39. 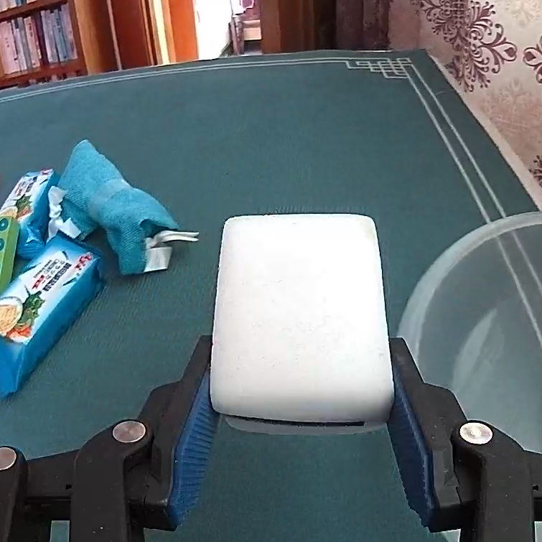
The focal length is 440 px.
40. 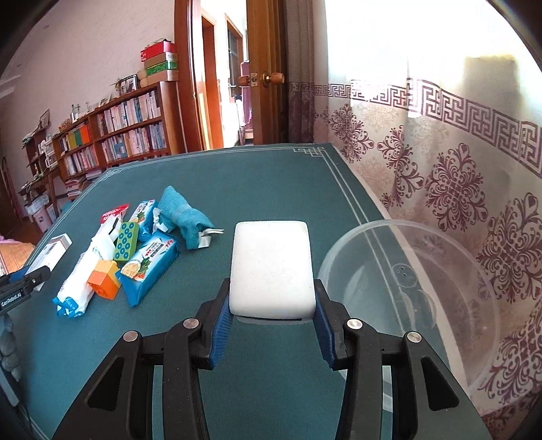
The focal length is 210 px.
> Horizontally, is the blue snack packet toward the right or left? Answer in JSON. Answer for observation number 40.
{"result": "left"}
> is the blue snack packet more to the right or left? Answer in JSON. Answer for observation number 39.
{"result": "left"}
